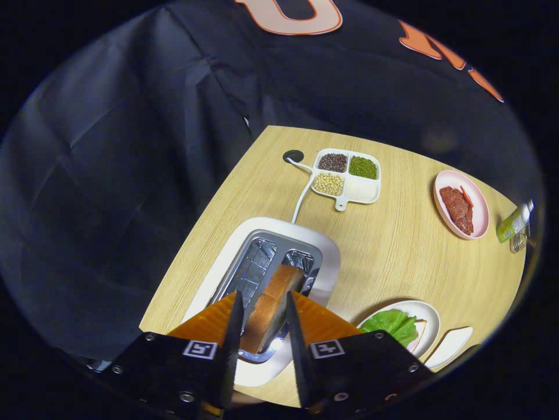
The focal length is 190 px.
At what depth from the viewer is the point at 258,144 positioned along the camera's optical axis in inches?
22.28

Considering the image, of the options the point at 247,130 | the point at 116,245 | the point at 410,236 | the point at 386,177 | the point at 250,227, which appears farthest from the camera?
the point at 247,130

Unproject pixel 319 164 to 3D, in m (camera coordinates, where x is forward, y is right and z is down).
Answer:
(0.448, 0.098, -0.126)

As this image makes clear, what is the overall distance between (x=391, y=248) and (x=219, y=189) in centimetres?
43.1

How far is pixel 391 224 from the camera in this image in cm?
34.1

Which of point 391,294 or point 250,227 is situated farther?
point 391,294

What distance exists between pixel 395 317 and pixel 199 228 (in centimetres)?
45.8

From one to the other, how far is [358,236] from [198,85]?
80.6 centimetres

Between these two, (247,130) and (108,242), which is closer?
(108,242)

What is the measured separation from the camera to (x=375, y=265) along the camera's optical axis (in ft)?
0.997

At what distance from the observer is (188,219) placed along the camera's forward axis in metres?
0.808

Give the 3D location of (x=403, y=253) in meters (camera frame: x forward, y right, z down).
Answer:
(0.303, 0.241, 0.091)

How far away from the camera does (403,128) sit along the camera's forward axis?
47.0 cm

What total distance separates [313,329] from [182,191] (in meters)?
0.826

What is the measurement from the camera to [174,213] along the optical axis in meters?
0.730

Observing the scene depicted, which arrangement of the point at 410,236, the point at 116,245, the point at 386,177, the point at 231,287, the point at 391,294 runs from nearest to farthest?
the point at 231,287
the point at 391,294
the point at 410,236
the point at 386,177
the point at 116,245

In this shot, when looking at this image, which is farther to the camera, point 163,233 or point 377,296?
point 163,233

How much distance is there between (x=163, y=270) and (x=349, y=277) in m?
0.735

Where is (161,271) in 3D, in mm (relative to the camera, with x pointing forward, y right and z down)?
(657, -498, 296)

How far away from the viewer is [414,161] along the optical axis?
41.7cm

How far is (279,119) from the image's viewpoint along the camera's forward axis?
2.624ft

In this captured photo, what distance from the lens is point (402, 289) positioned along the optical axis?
26.5 cm

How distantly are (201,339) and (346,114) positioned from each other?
0.737m
